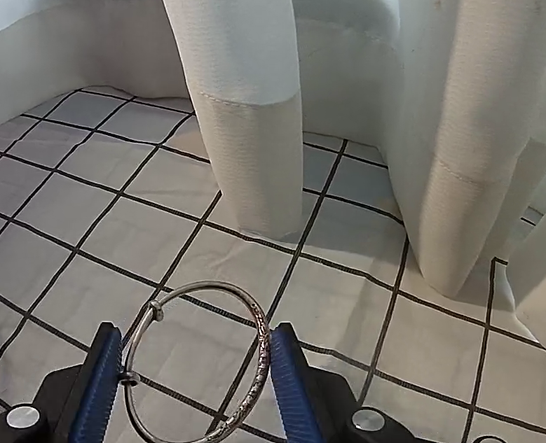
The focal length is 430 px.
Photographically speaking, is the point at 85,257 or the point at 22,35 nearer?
the point at 85,257

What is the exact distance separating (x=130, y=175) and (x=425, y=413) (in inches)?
6.29

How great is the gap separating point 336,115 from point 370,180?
42 mm

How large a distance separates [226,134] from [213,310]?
63 millimetres

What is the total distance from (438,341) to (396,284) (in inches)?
1.09

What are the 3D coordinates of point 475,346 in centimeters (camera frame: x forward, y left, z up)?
(14.7, -7.9, -4.5)

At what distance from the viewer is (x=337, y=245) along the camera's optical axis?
17.1 cm

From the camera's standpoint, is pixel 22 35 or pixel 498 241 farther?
pixel 22 35

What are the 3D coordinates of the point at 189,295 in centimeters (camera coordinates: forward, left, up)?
(15.5, 3.0, -2.7)

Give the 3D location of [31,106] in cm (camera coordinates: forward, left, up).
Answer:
(22.9, 14.5, 7.3)

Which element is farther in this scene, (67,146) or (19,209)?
(67,146)

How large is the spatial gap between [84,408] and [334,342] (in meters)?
0.094

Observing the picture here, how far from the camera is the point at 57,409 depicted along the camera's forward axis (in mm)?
71

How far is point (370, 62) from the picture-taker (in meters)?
0.193

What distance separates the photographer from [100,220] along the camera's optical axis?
0.574 ft

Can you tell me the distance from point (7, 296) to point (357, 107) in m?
0.184

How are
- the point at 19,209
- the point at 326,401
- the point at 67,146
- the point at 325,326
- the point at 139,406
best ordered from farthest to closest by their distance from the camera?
the point at 67,146, the point at 19,209, the point at 325,326, the point at 139,406, the point at 326,401

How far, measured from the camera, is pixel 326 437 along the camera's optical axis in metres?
0.073

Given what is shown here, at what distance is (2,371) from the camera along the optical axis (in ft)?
0.421

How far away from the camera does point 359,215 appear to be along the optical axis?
0.595 ft

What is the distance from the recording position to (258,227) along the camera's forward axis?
17.3 centimetres

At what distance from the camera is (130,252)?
165 mm

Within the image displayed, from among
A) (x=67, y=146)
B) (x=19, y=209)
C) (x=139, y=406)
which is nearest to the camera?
(x=139, y=406)
